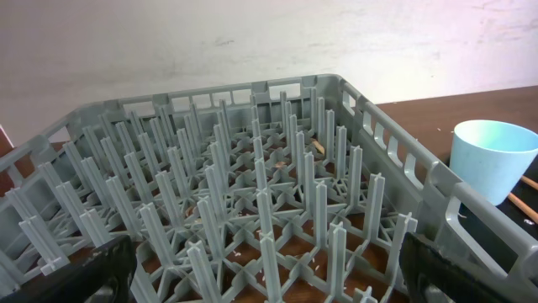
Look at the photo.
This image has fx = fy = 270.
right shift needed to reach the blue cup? yes
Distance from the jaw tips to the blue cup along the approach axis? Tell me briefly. 18.4 centimetres ahead.
